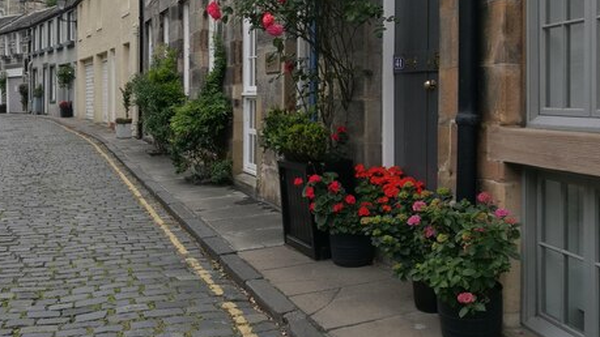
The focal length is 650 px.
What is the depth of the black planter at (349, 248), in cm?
571.9
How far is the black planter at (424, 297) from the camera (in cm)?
453.5
